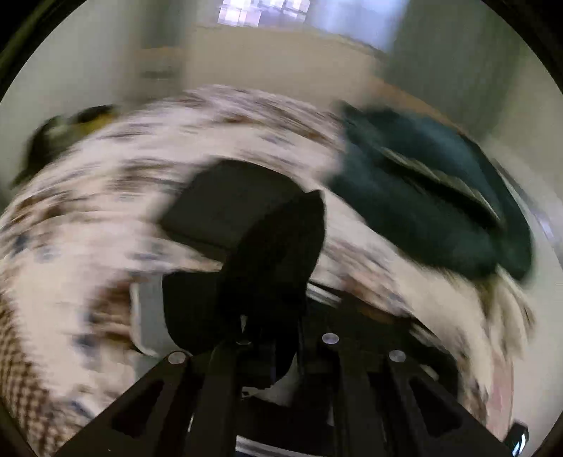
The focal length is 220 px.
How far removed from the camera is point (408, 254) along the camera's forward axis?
1.310 feet

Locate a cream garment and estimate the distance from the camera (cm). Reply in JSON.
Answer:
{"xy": [455, 292], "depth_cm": 35.4}

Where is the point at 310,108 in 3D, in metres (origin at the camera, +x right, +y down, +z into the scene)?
(0.141, -0.589, 0.932)

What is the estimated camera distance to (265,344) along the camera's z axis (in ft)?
0.280

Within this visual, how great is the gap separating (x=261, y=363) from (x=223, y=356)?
0.63 inches

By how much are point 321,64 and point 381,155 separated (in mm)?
970

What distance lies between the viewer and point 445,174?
1.130 ft

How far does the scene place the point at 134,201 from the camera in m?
0.337

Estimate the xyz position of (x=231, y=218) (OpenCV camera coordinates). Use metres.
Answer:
(-0.078, -0.016, 0.329)

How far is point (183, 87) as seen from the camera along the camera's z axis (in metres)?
1.325

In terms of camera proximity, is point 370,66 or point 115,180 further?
point 370,66

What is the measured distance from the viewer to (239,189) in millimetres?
378

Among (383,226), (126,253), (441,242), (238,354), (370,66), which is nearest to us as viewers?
(238,354)

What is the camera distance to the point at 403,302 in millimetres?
318

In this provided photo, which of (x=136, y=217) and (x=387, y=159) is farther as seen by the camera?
(x=387, y=159)

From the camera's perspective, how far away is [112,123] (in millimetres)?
611

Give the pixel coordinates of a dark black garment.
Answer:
(260,254)

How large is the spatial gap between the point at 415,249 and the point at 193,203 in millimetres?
437

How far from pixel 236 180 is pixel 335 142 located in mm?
437

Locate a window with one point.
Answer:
(264, 10)
